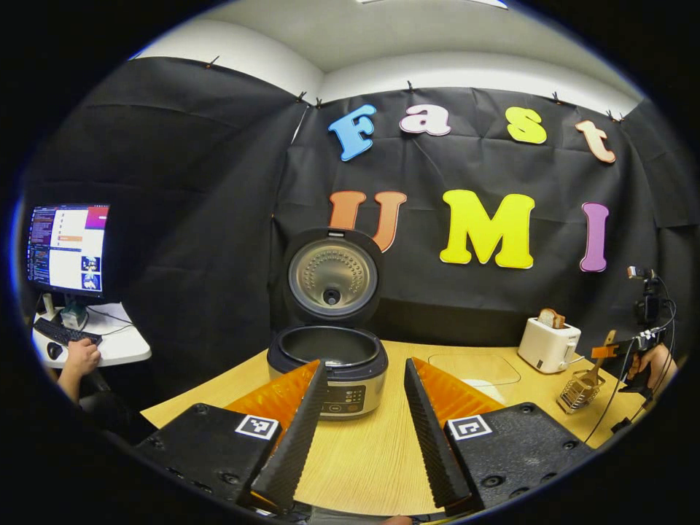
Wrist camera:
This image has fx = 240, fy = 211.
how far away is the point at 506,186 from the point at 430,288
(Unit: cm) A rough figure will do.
Close to 50 centimeters.
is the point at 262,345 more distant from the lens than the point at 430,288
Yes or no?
yes
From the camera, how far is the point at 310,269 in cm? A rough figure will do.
I'd say 51 centimeters.
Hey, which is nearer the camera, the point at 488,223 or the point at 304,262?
Looks like the point at 304,262.
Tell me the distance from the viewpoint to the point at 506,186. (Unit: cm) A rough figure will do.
The camera is 62 centimeters from the point at 506,186.
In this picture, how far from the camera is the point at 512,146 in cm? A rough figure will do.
Around 60 centimeters.
